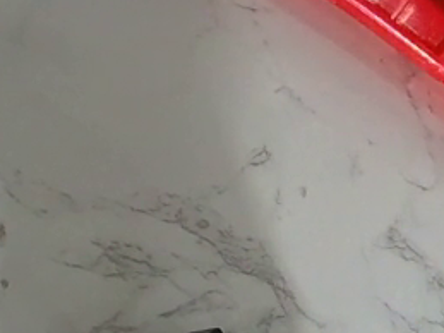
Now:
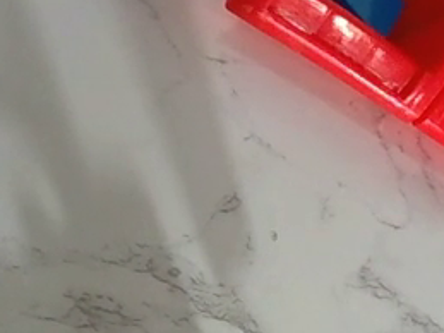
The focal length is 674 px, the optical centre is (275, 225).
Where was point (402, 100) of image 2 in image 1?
[436, 57]
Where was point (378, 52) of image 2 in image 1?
[413, 5]
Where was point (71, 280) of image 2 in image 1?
[99, 228]
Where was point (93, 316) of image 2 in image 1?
[121, 265]
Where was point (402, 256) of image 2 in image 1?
[429, 219]
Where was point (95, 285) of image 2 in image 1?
[123, 234]
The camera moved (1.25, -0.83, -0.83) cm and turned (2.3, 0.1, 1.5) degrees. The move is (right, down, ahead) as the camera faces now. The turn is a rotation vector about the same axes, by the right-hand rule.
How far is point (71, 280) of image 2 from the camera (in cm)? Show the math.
Match in image 1: (99, 228)
Lens distortion: small
Corrected for the turn = (99, 228) rotated by (-2.3, -0.1, -1.5) degrees = (98, 260)
Shift in x = 98 − 71 = 27 px
Pixels from centre = 98 − 275 = -177 px
Depth = (focal length × move right − pixels from centre × move ahead) ÷ shift = (674 × 1.25 − (-177) × (-0.83)) ÷ 27 = (842.5 − 146.91) ÷ 27 = 695.59 ÷ 27 = 25.8 cm
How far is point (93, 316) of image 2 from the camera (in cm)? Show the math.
Match in image 1: (121, 265)
Lens distortion: small
Corrected for the turn = (121, 265) rotated by (-2.3, -0.1, -1.5) degrees = (121, 296)
Shift in x = 121 − 93 = 28 px
Pixels from centre = 121 − 275 = -154 px
Depth = (focal length × move right − pixels from centre × move ahead) ÷ shift = (674 × 1.25 − (-154) × (-0.83)) ÷ 28 = (842.5 − 127.82) ÷ 28 = 714.68 ÷ 28 = 25.5 cm
